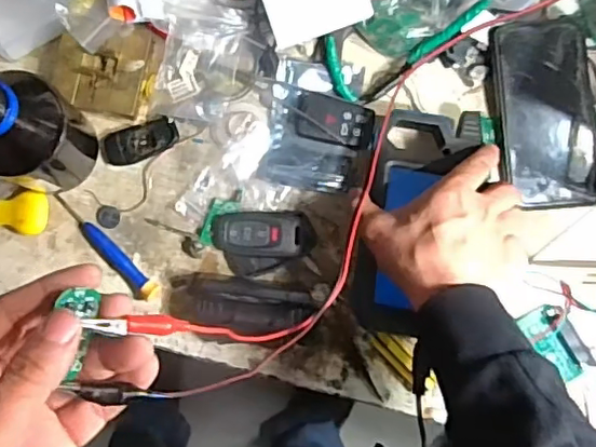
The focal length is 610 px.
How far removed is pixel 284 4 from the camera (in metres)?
0.500

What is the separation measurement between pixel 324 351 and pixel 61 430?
29.1 cm

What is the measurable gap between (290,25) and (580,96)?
0.819 ft

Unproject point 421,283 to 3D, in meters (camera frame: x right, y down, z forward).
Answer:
(0.080, 0.038, 0.435)

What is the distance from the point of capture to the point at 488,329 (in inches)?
15.91

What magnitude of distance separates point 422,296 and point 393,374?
0.452 ft

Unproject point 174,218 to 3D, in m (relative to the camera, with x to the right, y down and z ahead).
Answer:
(-0.109, -0.004, 0.532)

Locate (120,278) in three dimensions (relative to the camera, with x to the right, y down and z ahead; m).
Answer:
(-0.155, 0.048, 0.526)

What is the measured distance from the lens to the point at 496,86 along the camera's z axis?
0.549 m

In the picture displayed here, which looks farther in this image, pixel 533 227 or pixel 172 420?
pixel 172 420

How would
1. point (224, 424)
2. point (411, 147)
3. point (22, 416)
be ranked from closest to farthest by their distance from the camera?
point (22, 416), point (411, 147), point (224, 424)

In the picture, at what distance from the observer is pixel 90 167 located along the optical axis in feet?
1.690

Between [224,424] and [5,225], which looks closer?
[5,225]

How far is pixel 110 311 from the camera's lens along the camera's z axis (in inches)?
10.82

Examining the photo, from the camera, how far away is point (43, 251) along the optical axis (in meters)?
0.519

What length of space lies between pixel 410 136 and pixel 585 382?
0.241m

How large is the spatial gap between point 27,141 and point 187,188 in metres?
0.167

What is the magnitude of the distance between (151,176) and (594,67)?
40.6 centimetres

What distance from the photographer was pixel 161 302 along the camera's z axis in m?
0.525

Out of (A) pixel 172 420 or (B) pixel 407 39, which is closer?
(B) pixel 407 39

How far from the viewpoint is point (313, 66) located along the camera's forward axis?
0.545m

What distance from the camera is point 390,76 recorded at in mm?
552

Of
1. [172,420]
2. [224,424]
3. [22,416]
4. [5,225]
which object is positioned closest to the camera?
[22,416]
